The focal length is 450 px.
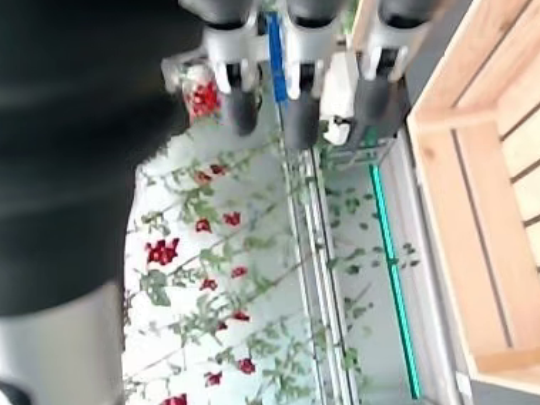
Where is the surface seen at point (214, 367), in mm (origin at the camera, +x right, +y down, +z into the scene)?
(-147, 441, 1154)

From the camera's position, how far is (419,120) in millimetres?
569

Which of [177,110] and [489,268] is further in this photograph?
[489,268]

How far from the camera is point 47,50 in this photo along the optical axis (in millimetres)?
52

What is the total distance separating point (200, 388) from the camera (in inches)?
44.67

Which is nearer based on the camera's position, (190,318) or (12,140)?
(12,140)

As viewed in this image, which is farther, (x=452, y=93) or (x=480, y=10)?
(x=452, y=93)

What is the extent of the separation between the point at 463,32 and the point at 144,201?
1.022m

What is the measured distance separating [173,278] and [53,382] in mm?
1176

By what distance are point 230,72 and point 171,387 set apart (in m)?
1.141

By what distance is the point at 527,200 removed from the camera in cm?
52.5

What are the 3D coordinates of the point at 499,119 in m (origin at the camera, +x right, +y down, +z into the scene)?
(0.273, -0.098, 0.561)

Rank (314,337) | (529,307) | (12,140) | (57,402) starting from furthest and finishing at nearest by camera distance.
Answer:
(314,337), (529,307), (57,402), (12,140)

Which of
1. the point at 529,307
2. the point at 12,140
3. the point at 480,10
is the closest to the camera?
the point at 12,140

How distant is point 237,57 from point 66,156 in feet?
0.320

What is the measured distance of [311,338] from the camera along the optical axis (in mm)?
1175

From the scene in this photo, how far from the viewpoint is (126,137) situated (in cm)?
6.5

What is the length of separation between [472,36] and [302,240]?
0.863 metres

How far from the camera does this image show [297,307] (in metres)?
1.203

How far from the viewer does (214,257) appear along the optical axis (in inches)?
48.81

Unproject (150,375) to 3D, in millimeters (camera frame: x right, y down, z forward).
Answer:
(-318, 462, 1139)

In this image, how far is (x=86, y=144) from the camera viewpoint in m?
0.061
